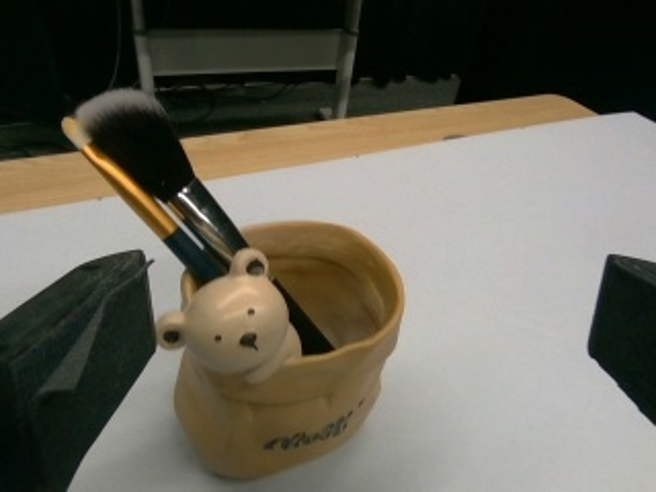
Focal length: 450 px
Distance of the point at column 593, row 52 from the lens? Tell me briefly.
Somewhere near 1.22 meters.
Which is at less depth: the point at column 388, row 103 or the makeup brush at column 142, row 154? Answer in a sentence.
The makeup brush at column 142, row 154 is closer to the camera.
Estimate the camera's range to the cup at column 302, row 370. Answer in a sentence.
It's 0.13 meters away.
